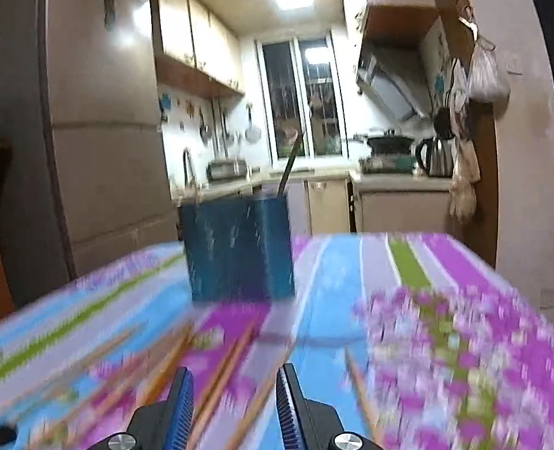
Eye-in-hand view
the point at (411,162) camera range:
2.05 m
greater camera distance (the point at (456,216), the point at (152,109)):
the point at (456,216)
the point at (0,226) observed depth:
0.94 m
